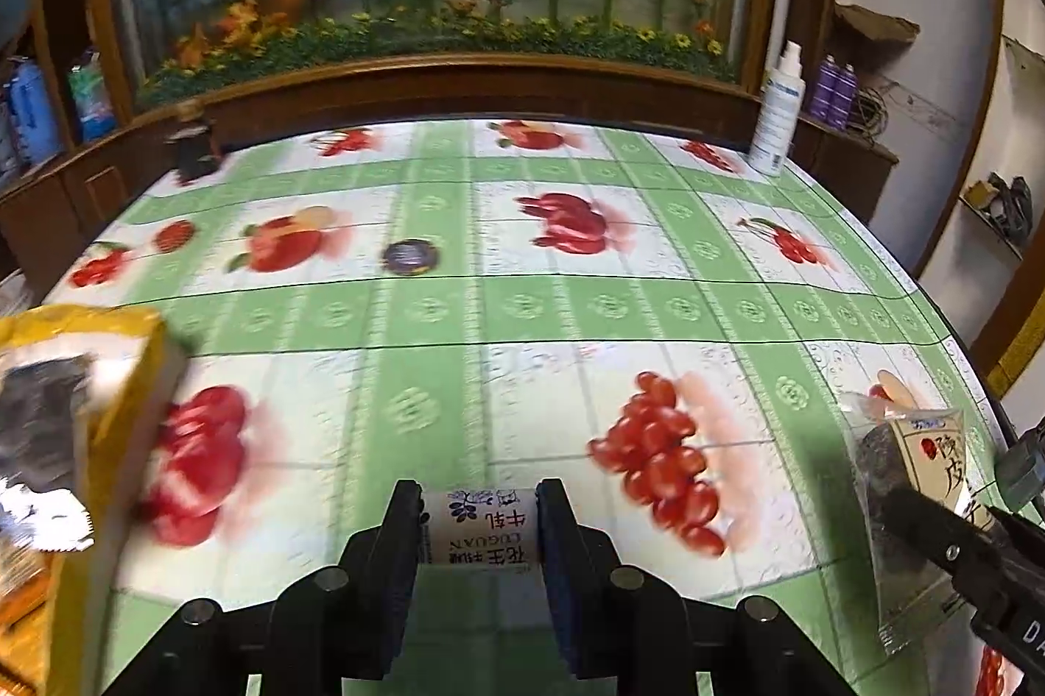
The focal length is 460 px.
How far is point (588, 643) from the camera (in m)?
0.067
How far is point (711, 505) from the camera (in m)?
0.164
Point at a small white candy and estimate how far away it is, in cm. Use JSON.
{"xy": [479, 535], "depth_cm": 10.9}
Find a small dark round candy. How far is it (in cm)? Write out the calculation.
Pixel: (412, 255)
Edge pixels: (381, 257), (440, 257)
Apparent span = 440 - 381 = 59 px
Real span: about 3.6 cm
Depth = focal length * real span / apparent span = 460 * 3.6 / 59 = 28.1 cm
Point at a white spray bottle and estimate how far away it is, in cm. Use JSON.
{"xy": [780, 110], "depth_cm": 35.9}
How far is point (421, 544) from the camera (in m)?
0.108
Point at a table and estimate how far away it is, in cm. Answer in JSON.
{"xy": [574, 305], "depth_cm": 24.4}
